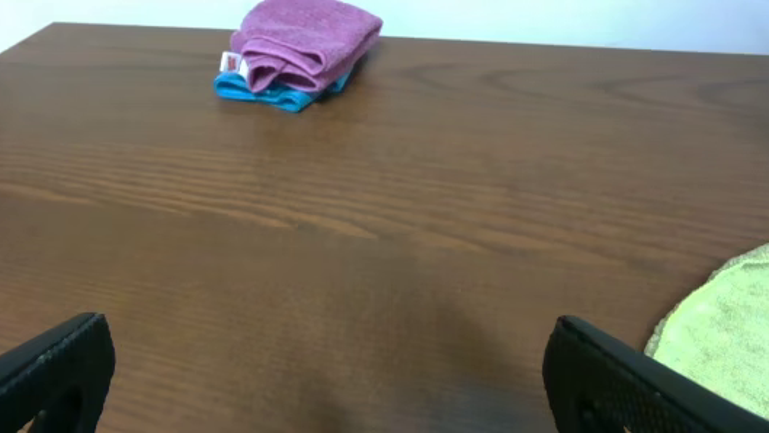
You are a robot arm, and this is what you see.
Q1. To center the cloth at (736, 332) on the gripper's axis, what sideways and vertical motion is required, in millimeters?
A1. 229mm right; 122mm down

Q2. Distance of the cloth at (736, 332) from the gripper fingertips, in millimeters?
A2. ~288mm

